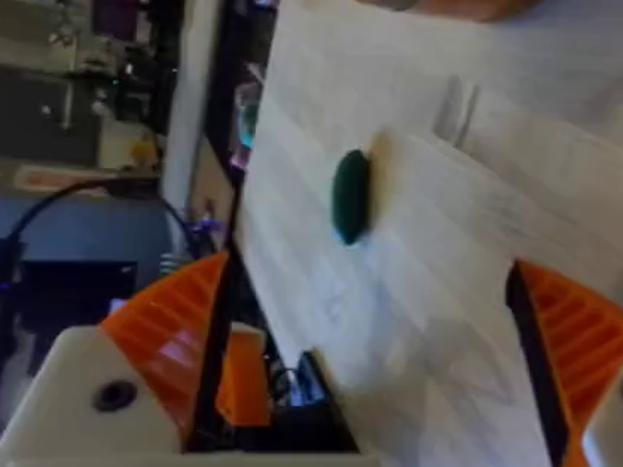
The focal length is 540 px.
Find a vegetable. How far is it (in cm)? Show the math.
Pixel: (351, 197)
Edge pixels: (350, 150), (350, 243)
Apparent span = 243 - 150 = 93 px
True span ≈ 8.9 cm
Distance = focal length * true span / apparent span = 540 * 8.9 / 93 = 51.7 cm
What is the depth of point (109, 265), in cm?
206.9
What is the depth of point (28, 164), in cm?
354.3
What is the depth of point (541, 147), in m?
0.32
